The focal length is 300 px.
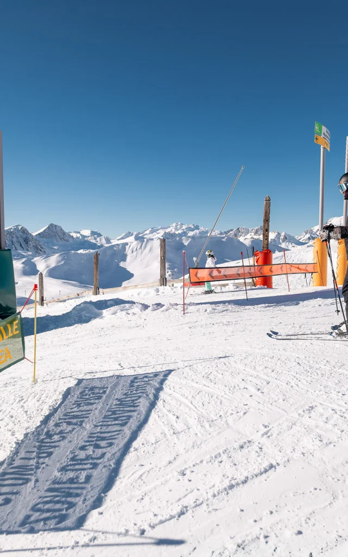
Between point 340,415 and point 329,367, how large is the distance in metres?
1.17

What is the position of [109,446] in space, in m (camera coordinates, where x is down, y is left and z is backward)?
(1.33, 0.51, -2.40)

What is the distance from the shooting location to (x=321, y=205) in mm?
10547

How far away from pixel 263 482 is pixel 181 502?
54 cm

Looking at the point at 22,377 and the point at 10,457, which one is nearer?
the point at 10,457

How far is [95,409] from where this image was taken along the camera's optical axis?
3.00 metres

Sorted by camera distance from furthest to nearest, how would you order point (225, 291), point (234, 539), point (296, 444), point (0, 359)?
point (225, 291), point (0, 359), point (296, 444), point (234, 539)

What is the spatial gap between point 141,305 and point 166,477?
21.7 feet

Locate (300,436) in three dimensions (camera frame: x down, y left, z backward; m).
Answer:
(1.23, -0.99, -2.36)

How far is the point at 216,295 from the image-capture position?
10.1 metres

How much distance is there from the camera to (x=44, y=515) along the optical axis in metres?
1.83

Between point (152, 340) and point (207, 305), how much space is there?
8.95 ft

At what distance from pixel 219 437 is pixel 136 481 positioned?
74cm

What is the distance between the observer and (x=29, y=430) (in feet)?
8.66

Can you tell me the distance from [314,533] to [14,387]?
3511 mm

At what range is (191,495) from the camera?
188cm

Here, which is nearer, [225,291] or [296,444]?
[296,444]

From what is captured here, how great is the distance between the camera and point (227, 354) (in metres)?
4.41

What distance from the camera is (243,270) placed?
9.35 metres

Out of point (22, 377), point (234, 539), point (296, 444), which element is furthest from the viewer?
point (22, 377)

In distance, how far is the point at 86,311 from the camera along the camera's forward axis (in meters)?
9.70

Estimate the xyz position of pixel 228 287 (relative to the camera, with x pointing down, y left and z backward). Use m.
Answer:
(0.36, -2.18, -12.17)

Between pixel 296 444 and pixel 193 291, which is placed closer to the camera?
pixel 296 444
